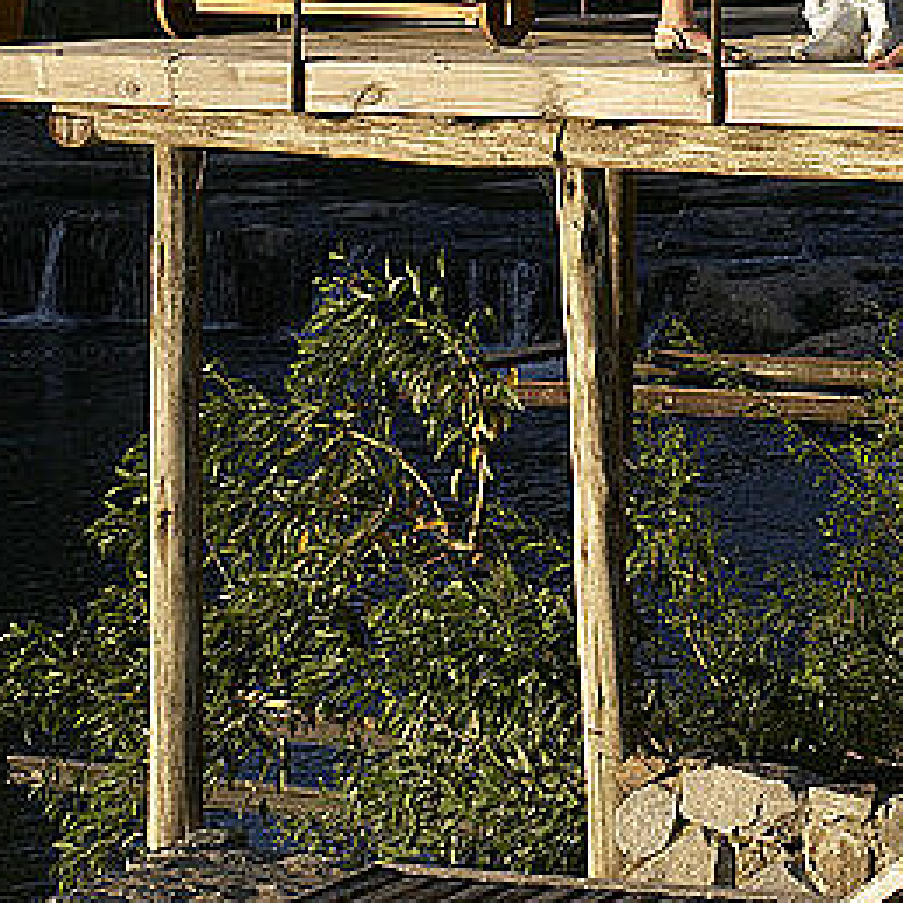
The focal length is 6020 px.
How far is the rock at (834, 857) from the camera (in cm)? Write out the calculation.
Endpoints: (838, 822), (838, 902)
Actual size ≈ 21.8 cm
Apparent size = 902 − 822 = 80 px
Distance = focal length × actual size / apparent size = 6020 × 21.8 / 80 = 1640.5 cm
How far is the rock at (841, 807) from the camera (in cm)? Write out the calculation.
Endpoints: (806, 802), (874, 806)
Actual size ≈ 18.5 cm
Apparent size = √((874 − 806)² + (806 − 802)²) = 68 px
Distance = focal length × actual size / apparent size = 6020 × 18.5 / 68 = 1637.8 cm
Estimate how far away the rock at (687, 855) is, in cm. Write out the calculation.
Endpoints: (623, 856), (735, 860)
Actual size ≈ 30.8 cm
Apparent size = √((735 − 623)² + (860 − 856)²) = 112 px
Distance = focal length × actual size / apparent size = 6020 × 30.8 / 112 = 1655.5 cm
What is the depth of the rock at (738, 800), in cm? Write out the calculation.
Endpoints: (679, 793), (798, 809)
Actual size ≈ 33.1 cm
Apparent size = √((798 − 679)² + (809 − 793)²) = 120 px
Distance = focal length × actual size / apparent size = 6020 × 33.1 / 120 = 1660.5 cm
